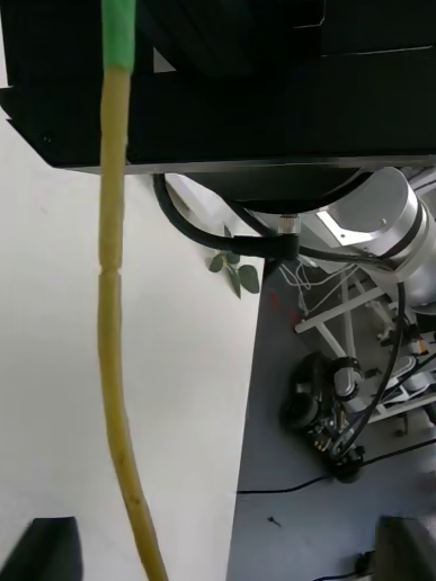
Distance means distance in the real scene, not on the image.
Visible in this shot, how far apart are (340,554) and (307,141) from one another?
8.247ft

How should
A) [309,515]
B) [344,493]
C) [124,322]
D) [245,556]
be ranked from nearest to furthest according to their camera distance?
[124,322] < [245,556] < [309,515] < [344,493]

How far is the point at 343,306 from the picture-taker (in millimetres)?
2936

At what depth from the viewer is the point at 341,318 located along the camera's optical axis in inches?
144.79

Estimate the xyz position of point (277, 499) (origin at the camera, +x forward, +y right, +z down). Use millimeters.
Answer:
(1921, 267, 936)

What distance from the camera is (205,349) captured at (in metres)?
0.57

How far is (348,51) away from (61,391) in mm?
340

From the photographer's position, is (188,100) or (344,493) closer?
(188,100)

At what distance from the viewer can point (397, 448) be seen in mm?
3624

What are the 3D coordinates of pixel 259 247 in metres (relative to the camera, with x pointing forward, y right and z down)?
(0.193, 0.018, -0.019)

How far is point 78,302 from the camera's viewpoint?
16.76 inches

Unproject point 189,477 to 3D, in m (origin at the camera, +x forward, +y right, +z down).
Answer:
(0.435, -0.028, 0.189)

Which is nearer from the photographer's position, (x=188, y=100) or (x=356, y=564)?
(x=188, y=100)

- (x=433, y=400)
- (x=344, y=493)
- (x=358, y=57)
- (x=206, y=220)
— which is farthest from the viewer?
(x=433, y=400)

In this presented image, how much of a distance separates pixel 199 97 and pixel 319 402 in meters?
2.38

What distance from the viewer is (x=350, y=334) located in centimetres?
337.6

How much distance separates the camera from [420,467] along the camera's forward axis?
3963 millimetres

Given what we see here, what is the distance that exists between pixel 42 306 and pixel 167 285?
20.0 cm

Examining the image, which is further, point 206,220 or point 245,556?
point 245,556

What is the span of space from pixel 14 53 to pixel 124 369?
1.168ft

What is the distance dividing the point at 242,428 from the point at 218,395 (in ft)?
0.18

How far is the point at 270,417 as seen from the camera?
7.246 feet

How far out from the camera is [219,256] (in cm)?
71.4
